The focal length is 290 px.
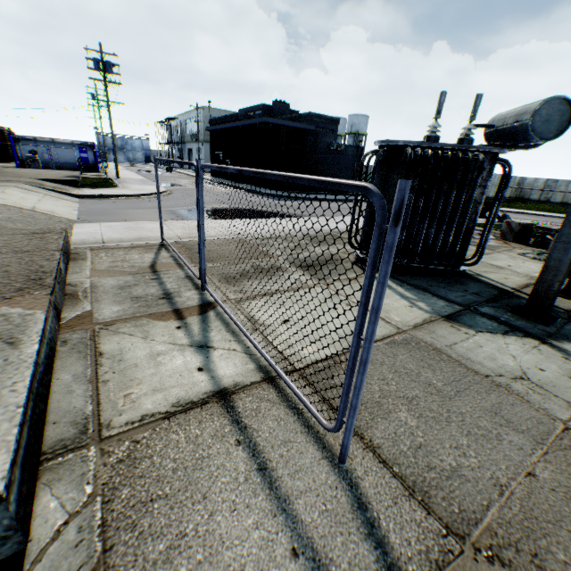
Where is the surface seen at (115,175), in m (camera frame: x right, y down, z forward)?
(-17.24, -11.17, 28.95)

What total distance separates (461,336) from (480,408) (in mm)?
1609

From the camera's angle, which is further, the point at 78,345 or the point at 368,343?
the point at 78,345

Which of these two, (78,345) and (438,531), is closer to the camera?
(438,531)

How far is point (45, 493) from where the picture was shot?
1997 mm

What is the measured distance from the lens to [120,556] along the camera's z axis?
1.72m

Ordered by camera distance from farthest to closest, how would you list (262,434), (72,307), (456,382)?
1. (72,307)
2. (456,382)
3. (262,434)

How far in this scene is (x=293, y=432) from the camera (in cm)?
262

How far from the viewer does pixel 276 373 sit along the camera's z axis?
11.0 ft

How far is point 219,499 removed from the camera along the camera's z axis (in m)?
2.05

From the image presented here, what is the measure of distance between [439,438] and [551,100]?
6.85 m

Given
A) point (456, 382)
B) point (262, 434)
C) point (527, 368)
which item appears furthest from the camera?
point (527, 368)

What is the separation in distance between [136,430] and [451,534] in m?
2.55

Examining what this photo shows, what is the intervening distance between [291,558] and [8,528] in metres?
1.65

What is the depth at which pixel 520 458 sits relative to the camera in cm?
256

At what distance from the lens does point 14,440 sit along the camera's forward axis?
1.81 metres

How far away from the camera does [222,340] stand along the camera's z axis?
387 cm

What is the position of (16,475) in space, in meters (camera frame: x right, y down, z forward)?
(-1.63, 1.15, 1.73)

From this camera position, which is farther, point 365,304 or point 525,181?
point 525,181

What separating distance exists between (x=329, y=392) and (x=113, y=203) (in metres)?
15.4

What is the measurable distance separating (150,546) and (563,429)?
151 inches

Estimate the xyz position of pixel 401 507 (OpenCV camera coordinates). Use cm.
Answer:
(86, 163, 210)

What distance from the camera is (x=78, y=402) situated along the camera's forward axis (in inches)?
108
